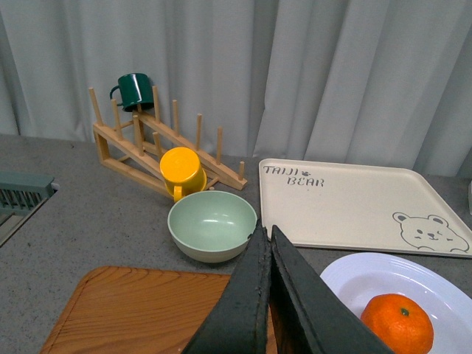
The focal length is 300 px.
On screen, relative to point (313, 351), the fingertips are higher.
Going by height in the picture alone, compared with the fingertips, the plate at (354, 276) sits lower.
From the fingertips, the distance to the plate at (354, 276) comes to 37 centimeters.
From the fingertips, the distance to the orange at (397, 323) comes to 30 centimeters.
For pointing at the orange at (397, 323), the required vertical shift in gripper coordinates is down.
